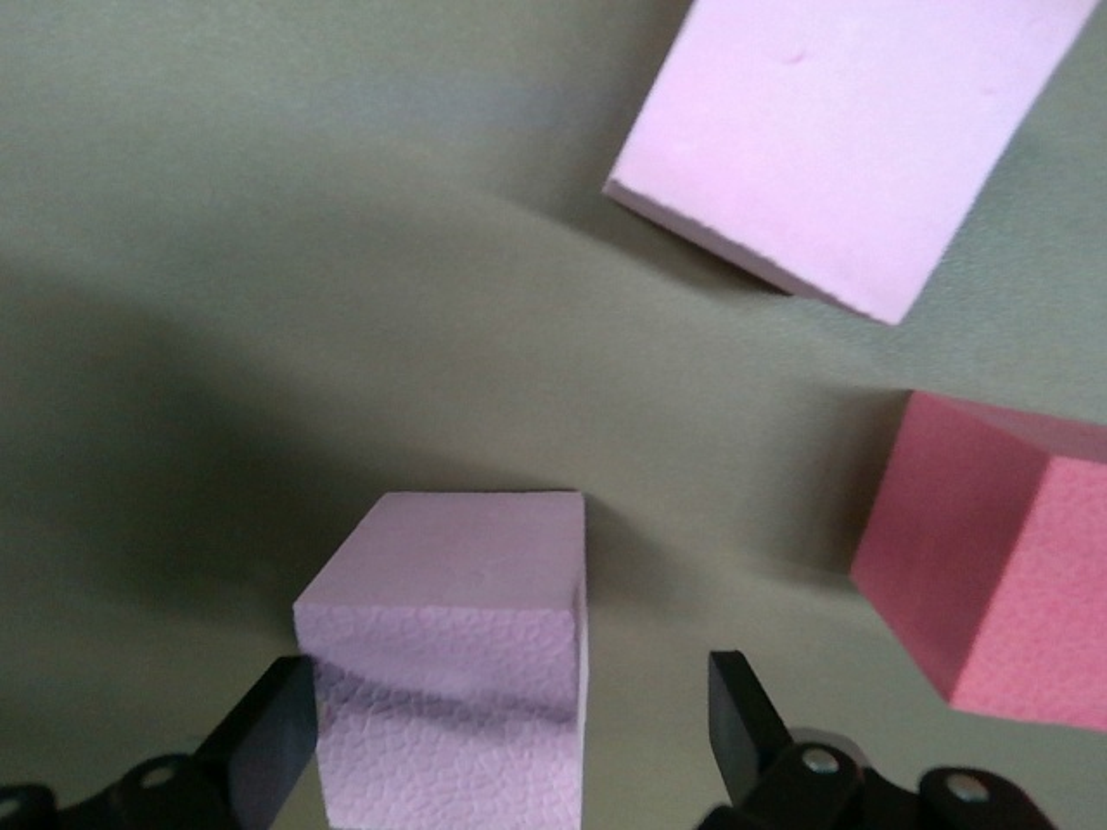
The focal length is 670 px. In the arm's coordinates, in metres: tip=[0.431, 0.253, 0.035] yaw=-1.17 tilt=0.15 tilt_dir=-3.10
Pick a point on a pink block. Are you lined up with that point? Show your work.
Pink block: at (459, 656)
Where the gripper would land: (513, 661)
Gap right in the picture ≈ -0.008 m
Gap up in the picture ≈ 0.020 m
Picture right, in the arm's axes = (cos(yaw), sin(yaw)) = (cos(-1.17), sin(-1.17)) = (0.390, -0.921)
Picture up, in the arm's axes = (-sin(yaw), cos(yaw)) = (0.921, 0.390)
Move = gap right × picture right + gap up × picture up = -0.008 × (0.390, -0.921) + 0.020 × (0.921, 0.390) = (0.015, 0.015) m
New position = tip + move = (0.431, 0.253) + (0.015, 0.015) = (0.446, 0.268) m
Distance to move = √(0.015² + 0.015²) = 0.021 m
Lined up (within 0.02 m)? 0.021 ≥ 0.02, so no
